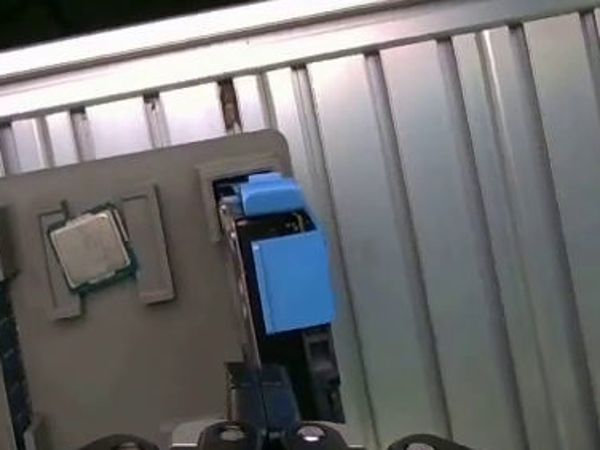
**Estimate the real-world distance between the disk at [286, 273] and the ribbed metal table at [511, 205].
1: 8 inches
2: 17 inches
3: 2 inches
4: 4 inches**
1

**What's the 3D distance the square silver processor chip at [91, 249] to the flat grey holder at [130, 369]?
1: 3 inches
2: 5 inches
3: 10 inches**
1

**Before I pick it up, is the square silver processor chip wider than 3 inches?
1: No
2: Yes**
1

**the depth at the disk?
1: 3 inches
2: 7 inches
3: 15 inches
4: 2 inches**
2

